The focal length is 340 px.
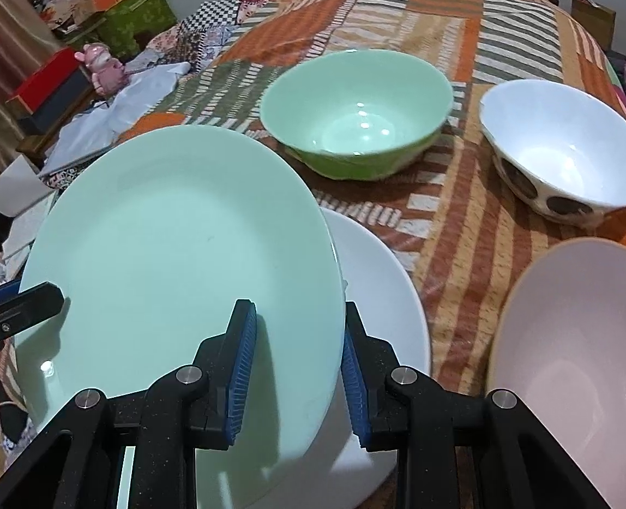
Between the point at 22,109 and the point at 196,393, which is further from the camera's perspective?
the point at 22,109

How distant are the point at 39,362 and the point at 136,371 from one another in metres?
0.069

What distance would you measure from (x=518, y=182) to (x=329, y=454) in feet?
0.608

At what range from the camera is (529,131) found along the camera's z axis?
0.222 meters

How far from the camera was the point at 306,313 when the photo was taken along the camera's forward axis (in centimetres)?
10.8

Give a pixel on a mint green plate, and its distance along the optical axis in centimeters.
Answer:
(181, 262), 14.0 centimeters

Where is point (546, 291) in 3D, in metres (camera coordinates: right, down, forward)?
(0.109, 0.019, 0.129)

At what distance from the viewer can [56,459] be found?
4.6 centimetres

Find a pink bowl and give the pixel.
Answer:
[601,349]

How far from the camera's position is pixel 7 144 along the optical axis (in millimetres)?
1023

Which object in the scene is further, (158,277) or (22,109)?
(22,109)

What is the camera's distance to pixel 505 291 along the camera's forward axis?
0.162 metres

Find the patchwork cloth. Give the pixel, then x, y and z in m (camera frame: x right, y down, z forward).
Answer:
[465,207], at (0.097, -0.028, 0.197)

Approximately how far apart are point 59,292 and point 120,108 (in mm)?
729

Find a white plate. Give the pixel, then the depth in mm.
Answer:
(383,294), 160 mm

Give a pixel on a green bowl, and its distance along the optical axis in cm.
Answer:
(356, 114), 27.6 cm

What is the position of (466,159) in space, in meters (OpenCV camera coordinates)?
(0.115, -0.068, 0.225)

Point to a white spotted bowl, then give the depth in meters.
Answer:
[569,147], 0.211 meters

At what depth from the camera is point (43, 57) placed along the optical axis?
1045mm

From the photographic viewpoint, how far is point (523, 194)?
0.185 metres

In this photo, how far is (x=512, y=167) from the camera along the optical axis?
17.3 centimetres

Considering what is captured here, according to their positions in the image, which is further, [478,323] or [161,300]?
[478,323]

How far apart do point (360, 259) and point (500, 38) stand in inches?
15.10
